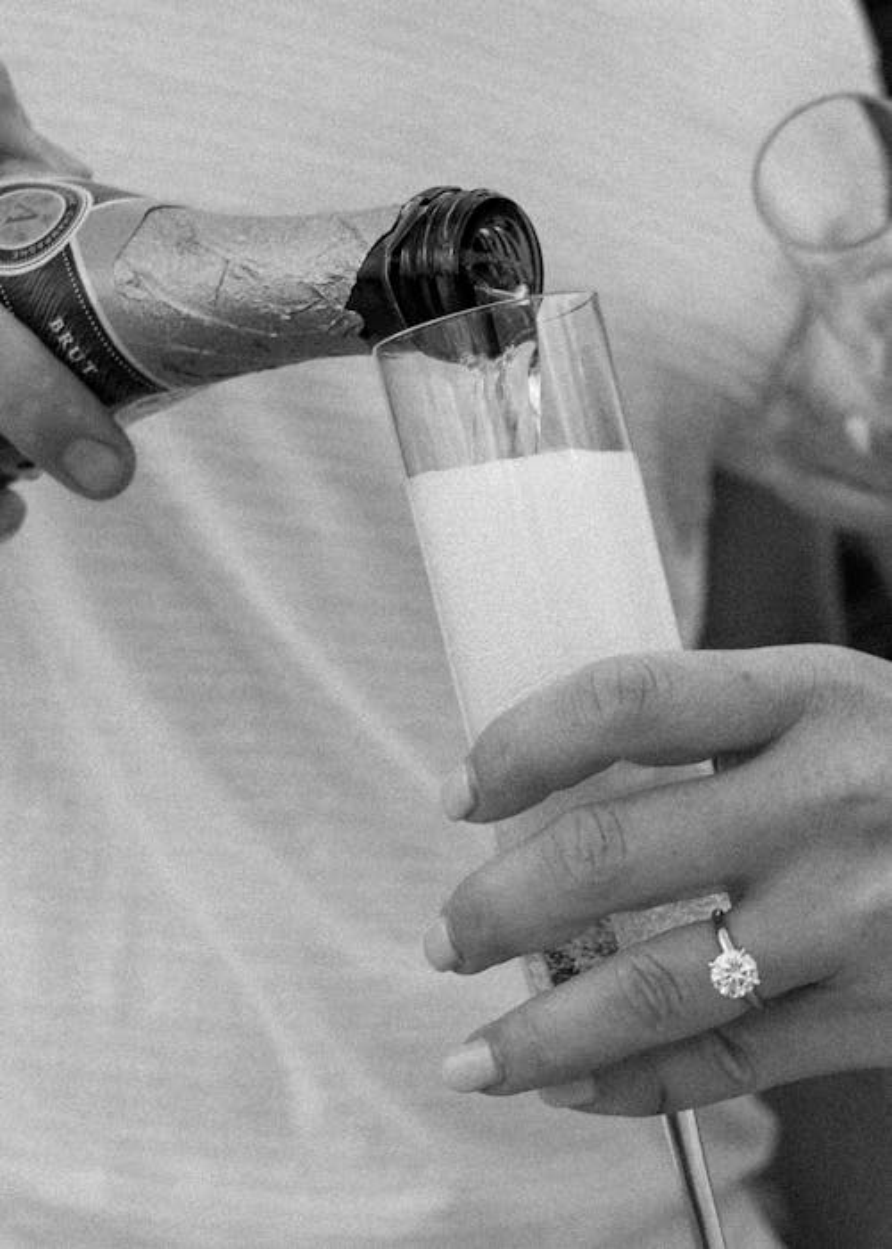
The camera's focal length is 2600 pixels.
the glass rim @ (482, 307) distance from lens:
50.9 centimeters
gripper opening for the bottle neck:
2.5 centimeters
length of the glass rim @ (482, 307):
4.7 centimeters
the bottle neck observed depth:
52.3 centimeters
